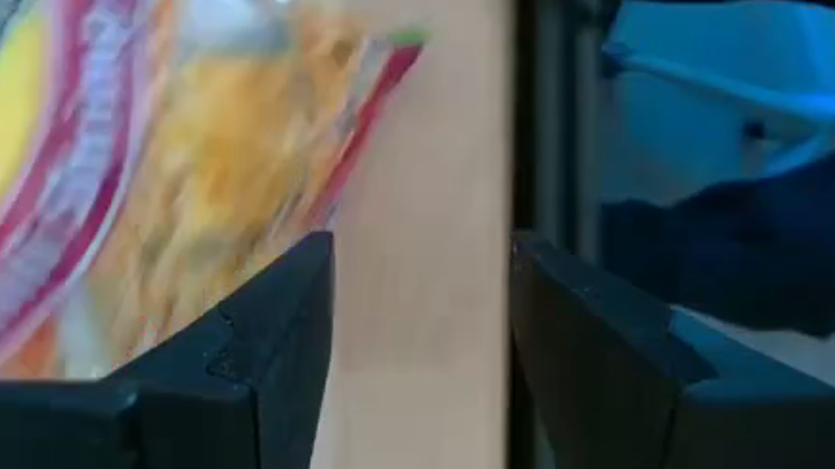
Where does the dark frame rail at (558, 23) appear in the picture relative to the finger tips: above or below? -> above
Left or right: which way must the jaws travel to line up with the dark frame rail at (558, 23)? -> right
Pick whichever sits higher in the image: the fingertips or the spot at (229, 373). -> the fingertips
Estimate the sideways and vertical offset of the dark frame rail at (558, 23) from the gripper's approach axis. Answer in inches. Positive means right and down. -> [1.9, -1.1]
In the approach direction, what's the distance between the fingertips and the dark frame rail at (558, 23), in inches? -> 3.4
